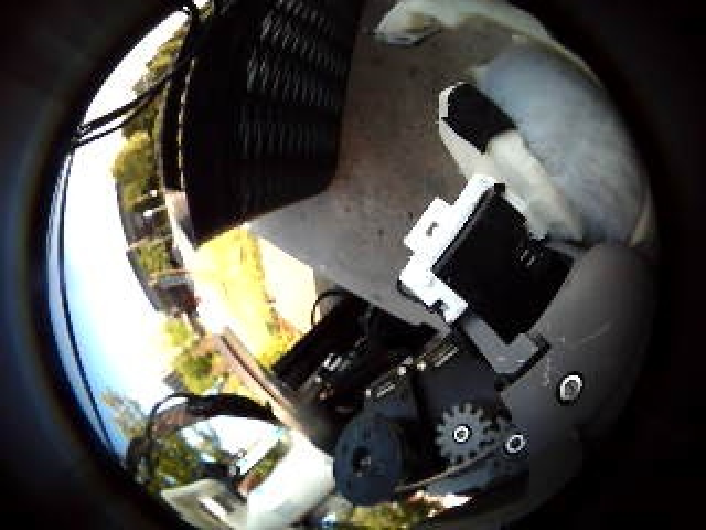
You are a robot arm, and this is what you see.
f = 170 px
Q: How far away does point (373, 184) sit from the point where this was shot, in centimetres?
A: Close to 15.3 cm.
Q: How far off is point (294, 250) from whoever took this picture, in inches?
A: It's roughly 10.9 in from the lens.
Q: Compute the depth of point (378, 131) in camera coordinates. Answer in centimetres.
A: Roughly 12.5 cm.
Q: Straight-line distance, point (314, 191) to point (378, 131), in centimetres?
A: About 8.2 cm.
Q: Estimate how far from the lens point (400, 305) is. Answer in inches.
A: Roughly 8.2 in.
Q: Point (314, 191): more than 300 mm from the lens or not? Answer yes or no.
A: No
